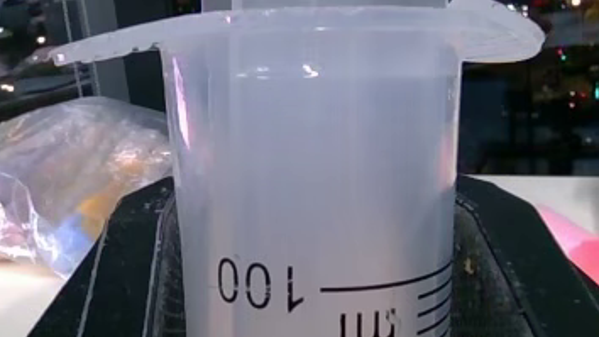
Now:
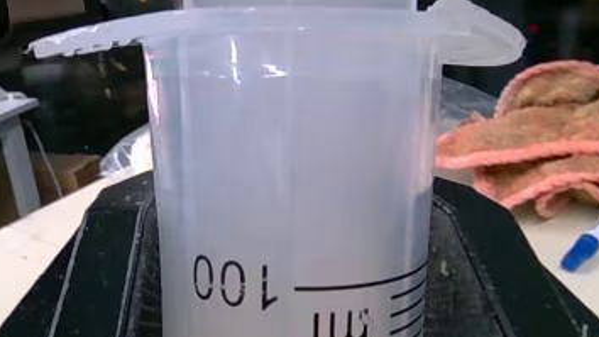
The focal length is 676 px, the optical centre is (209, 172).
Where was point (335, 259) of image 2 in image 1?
moved
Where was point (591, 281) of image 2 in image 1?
hidden
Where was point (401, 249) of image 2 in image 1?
moved
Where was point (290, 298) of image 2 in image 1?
moved
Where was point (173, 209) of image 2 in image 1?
moved
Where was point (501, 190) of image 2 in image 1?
hidden
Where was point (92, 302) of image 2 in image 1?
on the gripper
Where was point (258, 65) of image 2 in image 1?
moved
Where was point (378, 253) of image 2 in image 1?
moved
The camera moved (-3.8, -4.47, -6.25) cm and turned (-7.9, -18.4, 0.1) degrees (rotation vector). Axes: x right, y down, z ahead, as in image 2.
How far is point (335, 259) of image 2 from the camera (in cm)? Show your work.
Match in image 1: it moved, so can't triangulate
Estimated depth: about 7.0 cm
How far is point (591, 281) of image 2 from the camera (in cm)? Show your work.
Match in image 1: hidden, so can't triangulate
Estimated depth: about 41.4 cm
